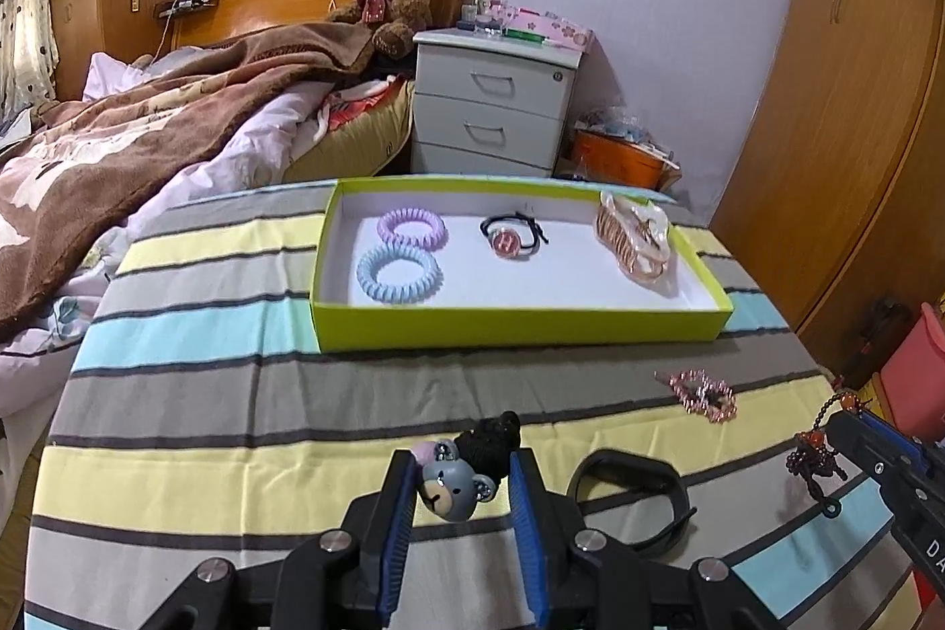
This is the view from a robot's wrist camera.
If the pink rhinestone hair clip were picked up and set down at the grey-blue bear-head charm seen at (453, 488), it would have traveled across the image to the left.
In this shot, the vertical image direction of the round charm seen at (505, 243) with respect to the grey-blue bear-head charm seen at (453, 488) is up.
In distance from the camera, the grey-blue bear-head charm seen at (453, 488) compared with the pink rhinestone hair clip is closer.
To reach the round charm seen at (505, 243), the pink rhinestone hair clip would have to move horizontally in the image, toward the left.
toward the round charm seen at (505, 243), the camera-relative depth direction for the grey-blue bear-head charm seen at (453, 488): farther
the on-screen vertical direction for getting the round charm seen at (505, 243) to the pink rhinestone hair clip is down
